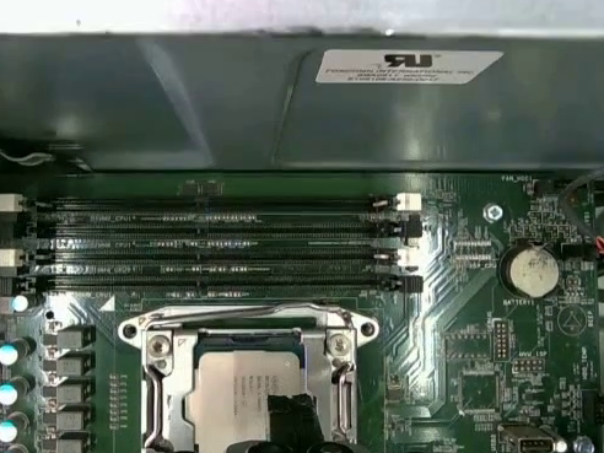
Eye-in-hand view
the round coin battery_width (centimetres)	2.3
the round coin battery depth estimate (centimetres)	19.1
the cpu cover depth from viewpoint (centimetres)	18.6
